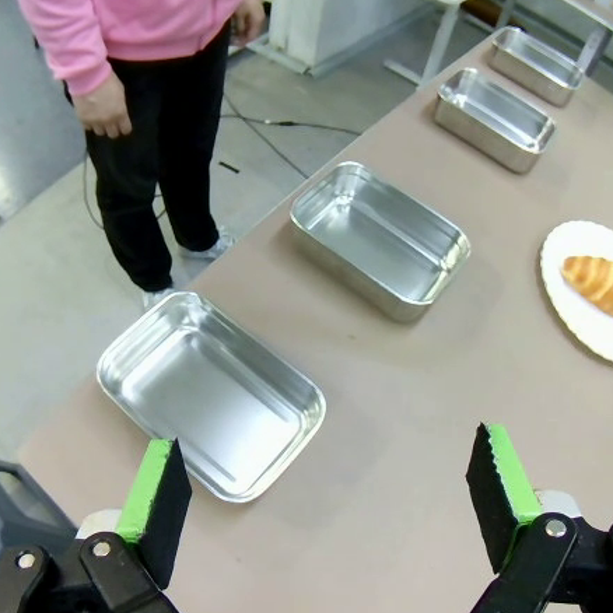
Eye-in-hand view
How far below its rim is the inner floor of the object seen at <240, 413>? 0.05 metres
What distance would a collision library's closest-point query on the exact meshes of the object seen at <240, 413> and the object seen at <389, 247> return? 0.12 metres
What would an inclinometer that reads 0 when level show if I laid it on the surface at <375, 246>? 0°
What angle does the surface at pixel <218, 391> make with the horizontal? 2°
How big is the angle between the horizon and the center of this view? 59°
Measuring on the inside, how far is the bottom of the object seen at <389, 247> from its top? 0.05 metres
